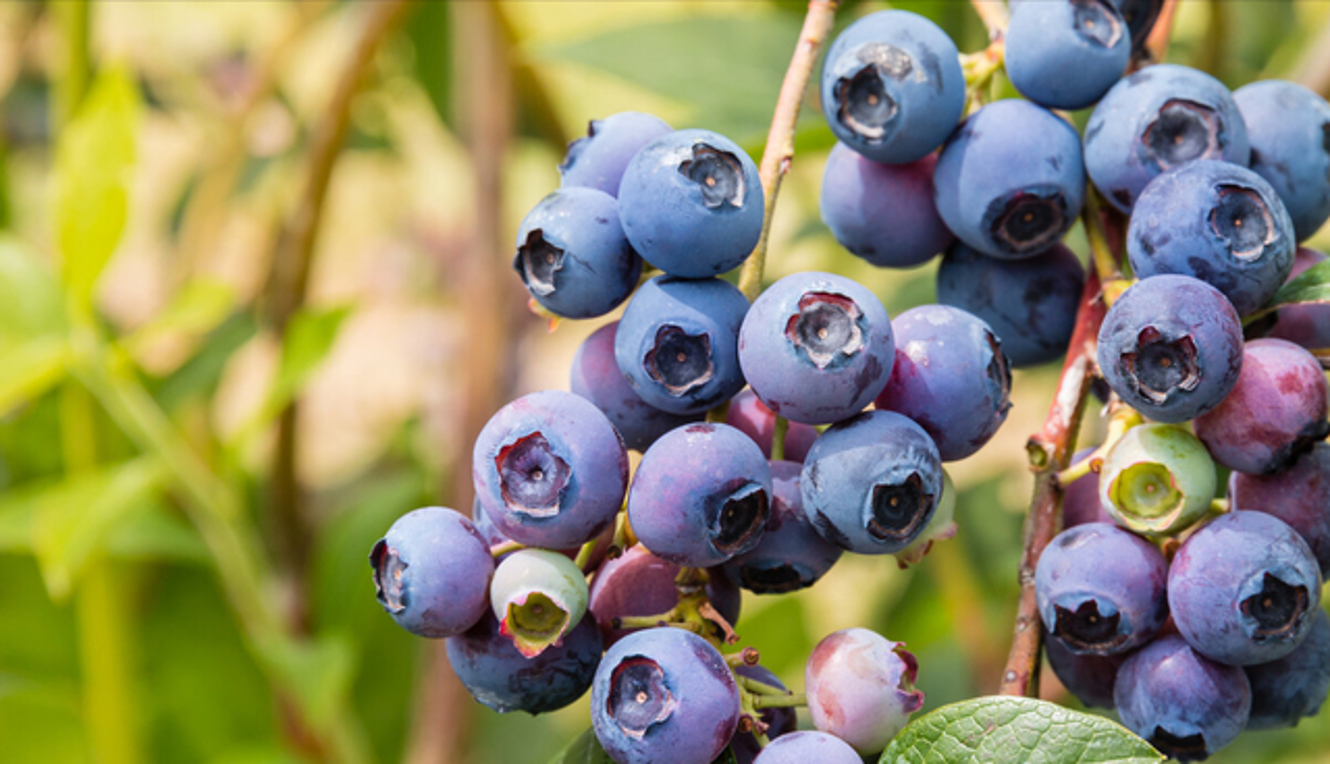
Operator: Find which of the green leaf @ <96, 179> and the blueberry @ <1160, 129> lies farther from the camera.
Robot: the green leaf
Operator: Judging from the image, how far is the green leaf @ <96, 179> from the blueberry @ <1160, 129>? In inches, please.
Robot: approx. 7 in
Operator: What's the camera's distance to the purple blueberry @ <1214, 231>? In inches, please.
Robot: approx. 6 in
